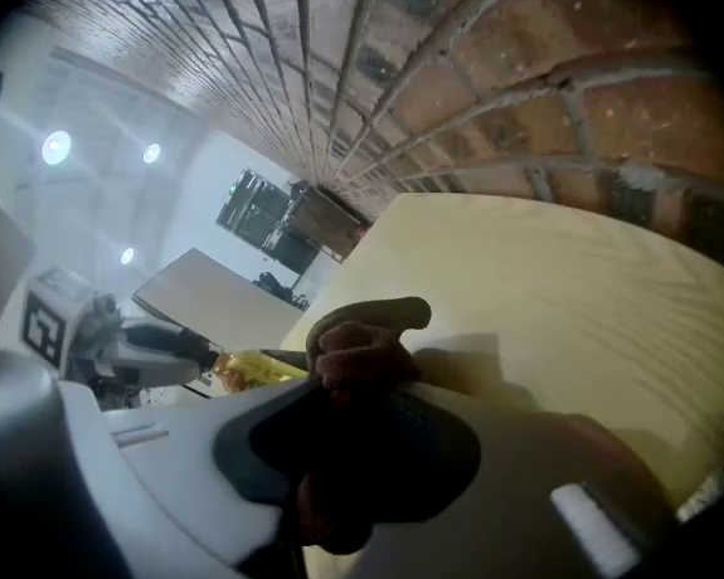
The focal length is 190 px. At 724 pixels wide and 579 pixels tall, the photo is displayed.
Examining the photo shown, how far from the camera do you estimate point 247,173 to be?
3965 mm

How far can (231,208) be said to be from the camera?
422.1cm

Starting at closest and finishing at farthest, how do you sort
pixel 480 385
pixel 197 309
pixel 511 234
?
pixel 480 385 → pixel 511 234 → pixel 197 309

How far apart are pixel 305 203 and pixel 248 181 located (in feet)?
13.065

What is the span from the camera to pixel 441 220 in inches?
10.46

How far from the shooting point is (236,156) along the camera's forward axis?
12.110 ft

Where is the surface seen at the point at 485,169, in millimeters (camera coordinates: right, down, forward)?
(142, -134, 174)

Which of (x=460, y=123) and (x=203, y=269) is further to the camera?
(x=203, y=269)

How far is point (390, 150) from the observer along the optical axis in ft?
0.932

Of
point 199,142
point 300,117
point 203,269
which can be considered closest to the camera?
point 300,117

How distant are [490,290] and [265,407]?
183 millimetres

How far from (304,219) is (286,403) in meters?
1.904

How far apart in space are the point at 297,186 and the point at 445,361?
10.678 ft

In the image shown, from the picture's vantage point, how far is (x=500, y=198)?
7.40 inches

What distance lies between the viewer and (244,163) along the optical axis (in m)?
3.850

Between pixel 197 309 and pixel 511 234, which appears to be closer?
pixel 511 234

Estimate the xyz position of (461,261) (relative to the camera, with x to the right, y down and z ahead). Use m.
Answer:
(0.111, -0.031, 0.199)

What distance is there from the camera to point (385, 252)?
360mm

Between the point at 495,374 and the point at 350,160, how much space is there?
0.576 metres

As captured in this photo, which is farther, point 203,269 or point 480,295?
point 203,269

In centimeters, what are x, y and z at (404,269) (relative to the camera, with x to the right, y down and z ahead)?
(6.4, -2.9, 28.0)

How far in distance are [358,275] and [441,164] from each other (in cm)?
26.2

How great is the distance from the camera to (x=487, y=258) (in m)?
0.171
